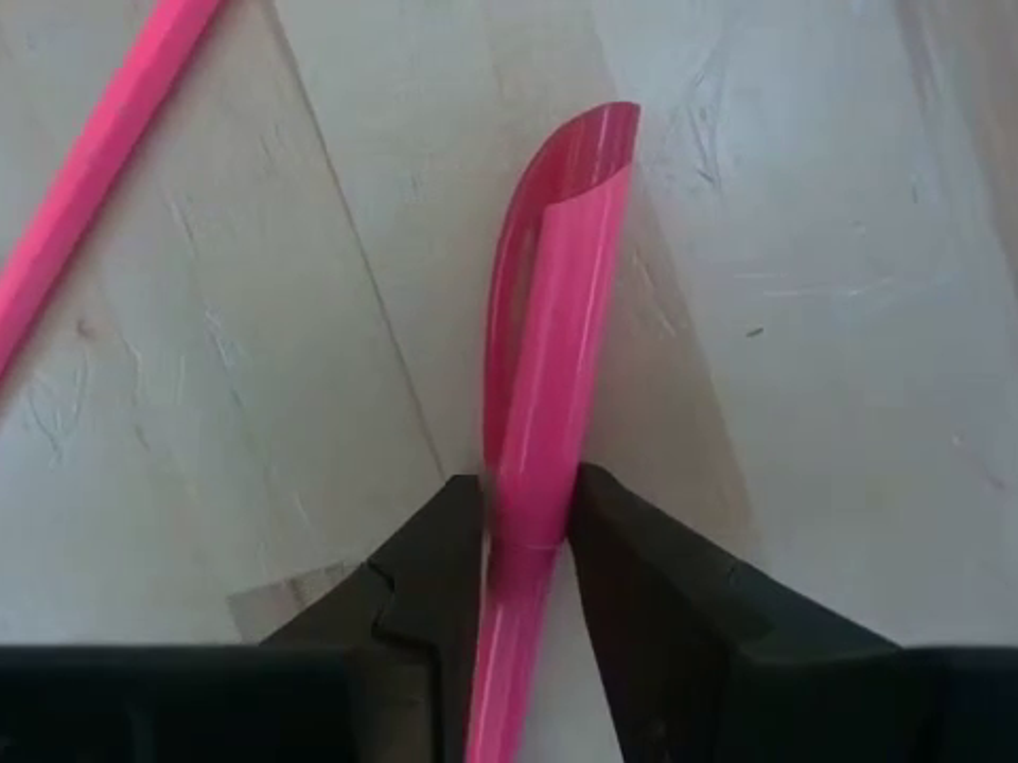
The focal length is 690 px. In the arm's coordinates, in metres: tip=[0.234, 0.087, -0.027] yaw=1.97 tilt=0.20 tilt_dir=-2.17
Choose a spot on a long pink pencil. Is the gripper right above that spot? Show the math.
Long pink pencil: at (28, 308)
Spot straight below the gripper: (531, 504)
Error right in the image ≈ -0.075 m
Error up in the image ≈ 0.031 m
Image right, in the arm's axes = (cos(yaw), sin(yaw)) = (cos(1.97), sin(1.97)) = (-0.389, 0.921)
Image up, in the arm's axes = (-sin(yaw), cos(yaw)) = (-0.921, -0.389)
Move = error right · image right + error up · image up = -0.075 · (-0.389, 0.921) + 0.031 · (-0.921, -0.389) = (0.001, -0.081) m
New position = tip + move = (0.234, 0.087) + (0.001, -0.081) = (0.235, 0.006) m
Length of the move = √(0.001² + (-0.081)²) = 0.081 m
Lined up (within 0.02 m)? 0.081 ≥ 0.02, so no
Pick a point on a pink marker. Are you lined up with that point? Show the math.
Pink marker: at (543, 393)
Spot straight below the gripper: (531, 504)
Error right in the image ≈ 0.001 m
Error up in the image ≈ 0.020 m
Image right, in the arm's axes = (cos(yaw), sin(yaw)) = (cos(1.97), sin(1.97)) = (-0.389, 0.921)
Image up, in the arm's axes = (-sin(yaw), cos(yaw)) = (-0.921, -0.389)
Move = error right · image right + error up · image up = 0.001 · (-0.389, 0.921) + 0.020 · (-0.921, -0.389) = (-0.019, -0.007) m
New position = tip + move = (0.234, 0.087) + (-0.019, -0.007) = (0.215, 0.080) m
Length of the move = √((-0.019)² + (-0.007)²) = 0.02025 m
Lined up (within 0.02 m)? 0.02025 ≥ 0.02, so no
